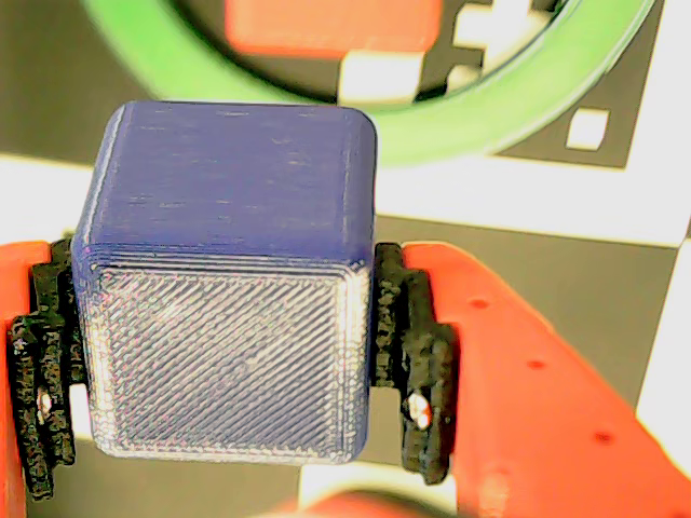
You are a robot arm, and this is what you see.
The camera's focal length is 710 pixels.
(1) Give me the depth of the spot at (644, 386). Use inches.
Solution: 4.7
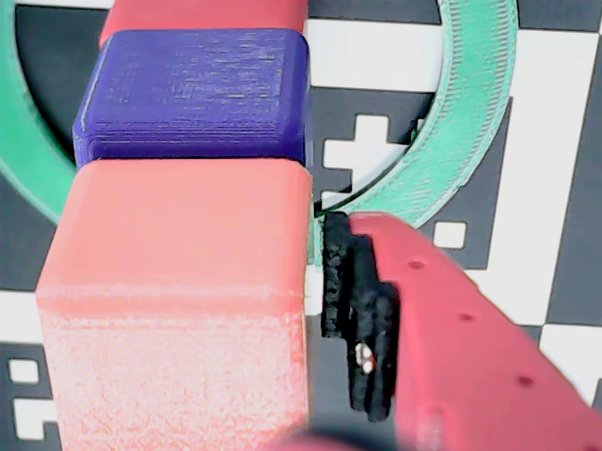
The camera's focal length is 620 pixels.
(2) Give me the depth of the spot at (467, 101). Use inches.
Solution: 3.5
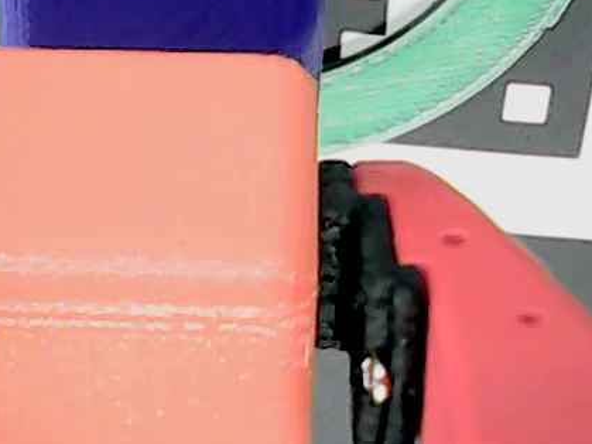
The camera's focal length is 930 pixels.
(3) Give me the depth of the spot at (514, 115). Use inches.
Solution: 3.8
